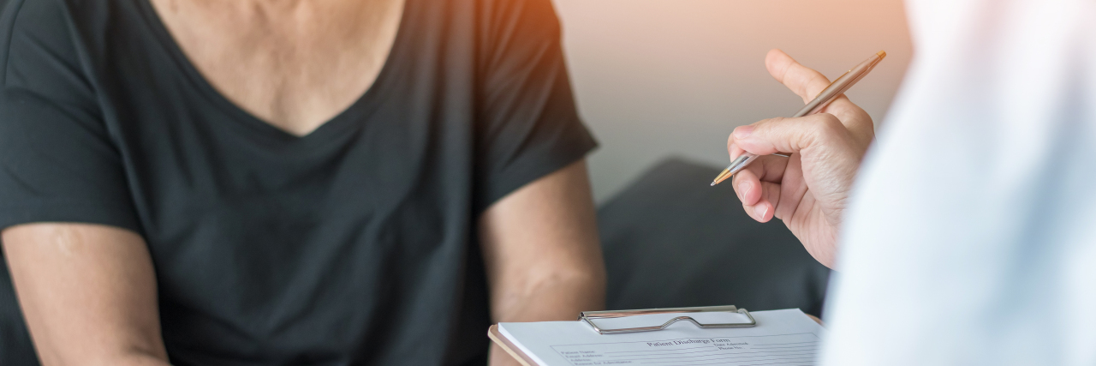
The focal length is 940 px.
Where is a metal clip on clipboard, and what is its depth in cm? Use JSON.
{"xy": [666, 322], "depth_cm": 58.9}
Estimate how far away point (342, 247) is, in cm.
82.0
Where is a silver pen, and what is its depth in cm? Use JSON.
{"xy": [810, 107], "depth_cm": 62.9}
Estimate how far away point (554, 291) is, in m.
0.826
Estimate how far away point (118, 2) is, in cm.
75.4
